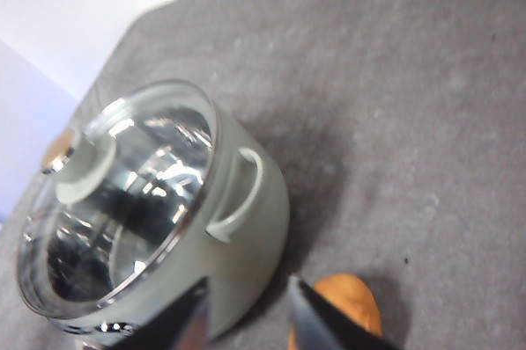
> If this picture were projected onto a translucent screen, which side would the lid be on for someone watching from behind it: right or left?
right
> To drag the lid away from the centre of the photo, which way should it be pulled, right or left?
left
